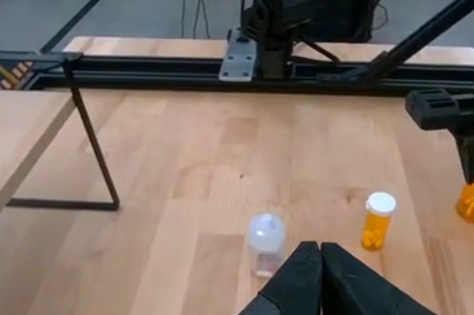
Would pulling the orange medicine bottle near (380, 200) toward the white bottle near (267, 229) mean dragging it to the left in the image?
a) yes
b) no
-> a)
For someone opposite the camera, to bring the orange medicine bottle near (380, 200) closer to the white bottle near (267, 229), should I say move it to your left or right?
a) left
b) right
-> b)
